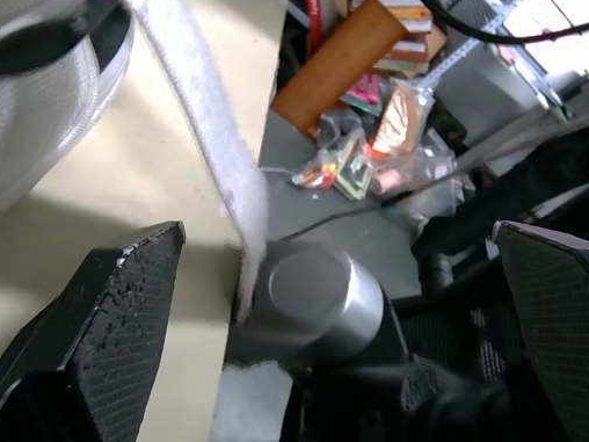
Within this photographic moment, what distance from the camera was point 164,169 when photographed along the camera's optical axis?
13.2cm

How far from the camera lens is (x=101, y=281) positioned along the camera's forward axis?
0.070 meters

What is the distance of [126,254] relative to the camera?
7.7 cm

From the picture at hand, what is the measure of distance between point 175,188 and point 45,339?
0.244 ft

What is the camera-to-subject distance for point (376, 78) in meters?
1.422

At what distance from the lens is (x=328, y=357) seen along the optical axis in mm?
336

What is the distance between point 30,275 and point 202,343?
42 millimetres

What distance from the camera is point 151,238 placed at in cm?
8.9

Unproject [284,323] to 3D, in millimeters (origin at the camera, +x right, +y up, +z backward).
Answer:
(-7, -72, -329)

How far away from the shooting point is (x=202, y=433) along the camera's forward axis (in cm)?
10.4

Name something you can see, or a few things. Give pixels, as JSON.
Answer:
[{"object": "loose strap", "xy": [216, 139]}]

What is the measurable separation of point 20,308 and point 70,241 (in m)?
0.018

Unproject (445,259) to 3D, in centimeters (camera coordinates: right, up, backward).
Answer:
(18.6, -4.7, -56.0)

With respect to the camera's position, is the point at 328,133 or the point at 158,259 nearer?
the point at 158,259

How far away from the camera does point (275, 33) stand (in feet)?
0.722

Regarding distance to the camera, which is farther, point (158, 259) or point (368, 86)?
point (368, 86)

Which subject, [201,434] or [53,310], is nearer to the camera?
[53,310]
